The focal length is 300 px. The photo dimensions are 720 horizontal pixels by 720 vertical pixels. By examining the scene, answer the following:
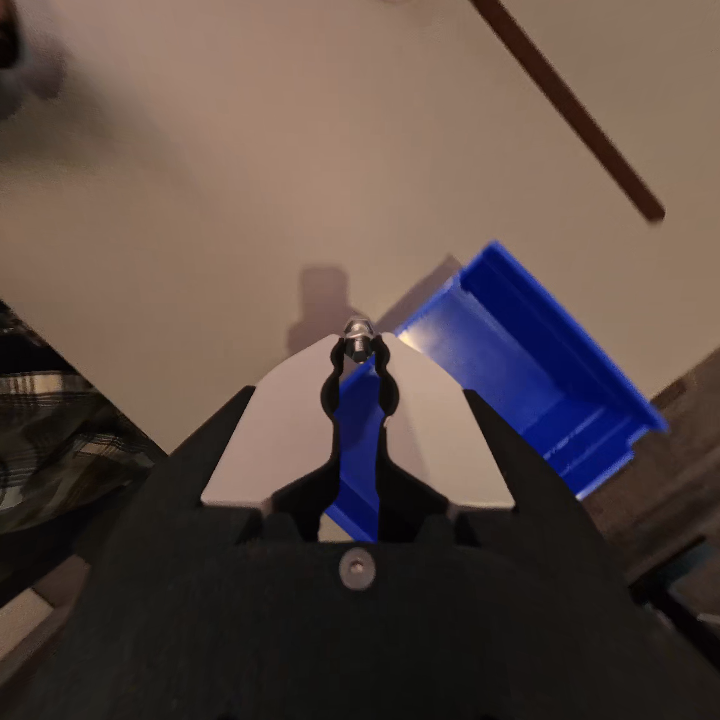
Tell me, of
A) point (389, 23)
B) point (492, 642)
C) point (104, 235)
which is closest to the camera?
point (492, 642)

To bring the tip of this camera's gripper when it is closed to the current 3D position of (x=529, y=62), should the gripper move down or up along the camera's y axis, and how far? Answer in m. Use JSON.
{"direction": "up", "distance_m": 0.288}

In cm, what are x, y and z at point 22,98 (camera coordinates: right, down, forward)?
(-35.7, -27.7, 32.0)

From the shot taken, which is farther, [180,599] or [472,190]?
[472,190]

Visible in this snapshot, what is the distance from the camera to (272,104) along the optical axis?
1.031 feet

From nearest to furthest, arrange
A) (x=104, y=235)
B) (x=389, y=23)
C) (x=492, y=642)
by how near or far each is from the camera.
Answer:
1. (x=492, y=642)
2. (x=389, y=23)
3. (x=104, y=235)

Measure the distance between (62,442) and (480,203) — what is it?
645mm

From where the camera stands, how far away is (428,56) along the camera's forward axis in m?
0.30

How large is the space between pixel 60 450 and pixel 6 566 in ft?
0.63

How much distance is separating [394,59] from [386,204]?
0.14 meters

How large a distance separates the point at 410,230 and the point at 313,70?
186 mm

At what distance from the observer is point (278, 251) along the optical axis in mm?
336

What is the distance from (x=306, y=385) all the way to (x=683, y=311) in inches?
17.43

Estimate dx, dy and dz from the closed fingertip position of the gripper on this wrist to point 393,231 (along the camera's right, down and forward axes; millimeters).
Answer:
(36, -130, 186)

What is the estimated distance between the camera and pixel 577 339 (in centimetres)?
24.4

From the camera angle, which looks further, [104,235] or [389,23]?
[104,235]

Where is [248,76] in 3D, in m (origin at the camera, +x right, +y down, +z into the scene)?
(-0.115, -0.292, 0.311)

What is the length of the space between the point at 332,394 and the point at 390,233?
276 millimetres

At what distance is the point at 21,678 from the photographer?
123.9 cm

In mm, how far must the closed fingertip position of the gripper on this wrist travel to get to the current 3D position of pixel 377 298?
206

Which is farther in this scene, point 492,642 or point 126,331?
point 126,331

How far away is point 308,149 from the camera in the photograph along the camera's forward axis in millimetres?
319

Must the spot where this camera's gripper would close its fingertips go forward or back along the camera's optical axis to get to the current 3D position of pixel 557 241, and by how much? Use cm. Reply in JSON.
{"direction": "forward", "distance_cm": 18.1}

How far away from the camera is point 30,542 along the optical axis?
470 millimetres

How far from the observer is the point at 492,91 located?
306mm

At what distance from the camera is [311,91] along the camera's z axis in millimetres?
311

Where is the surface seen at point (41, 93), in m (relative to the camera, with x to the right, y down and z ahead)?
(-0.336, -0.281, 0.319)
